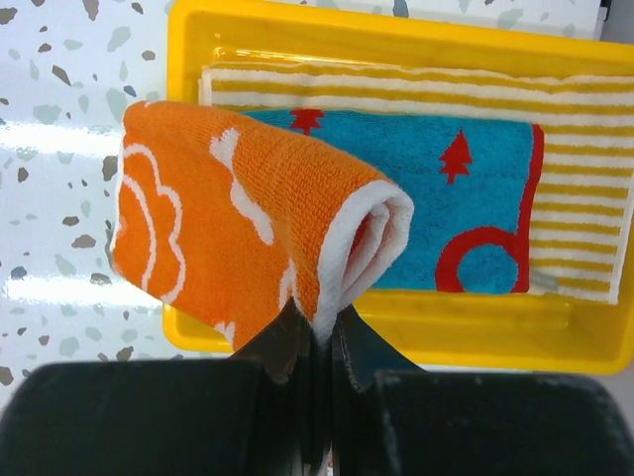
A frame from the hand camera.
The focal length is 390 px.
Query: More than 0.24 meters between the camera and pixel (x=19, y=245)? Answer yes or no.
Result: Yes.
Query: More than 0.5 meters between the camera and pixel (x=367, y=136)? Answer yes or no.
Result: No.
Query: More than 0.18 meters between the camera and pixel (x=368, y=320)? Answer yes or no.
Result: Yes.
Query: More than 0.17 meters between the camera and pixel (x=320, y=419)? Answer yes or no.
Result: No.
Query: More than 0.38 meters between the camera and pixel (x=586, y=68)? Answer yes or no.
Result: No.
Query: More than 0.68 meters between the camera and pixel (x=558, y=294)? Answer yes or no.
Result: No.
